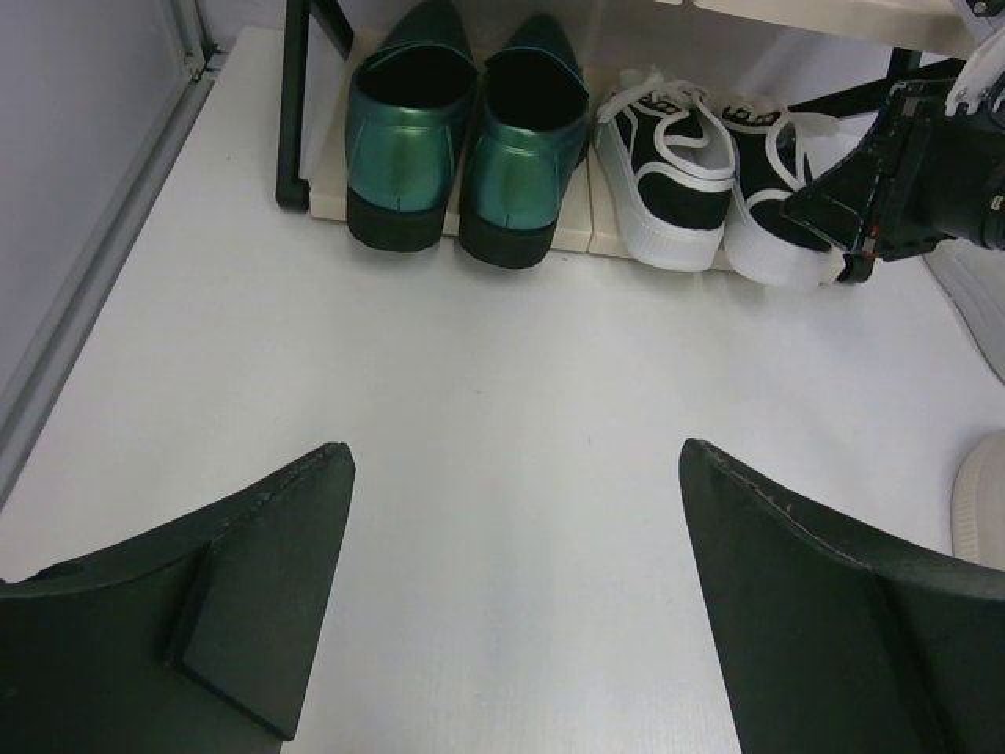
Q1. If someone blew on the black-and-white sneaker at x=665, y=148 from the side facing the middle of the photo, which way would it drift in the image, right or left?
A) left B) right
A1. B) right

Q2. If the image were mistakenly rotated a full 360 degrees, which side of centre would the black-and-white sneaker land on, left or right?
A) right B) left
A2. A) right

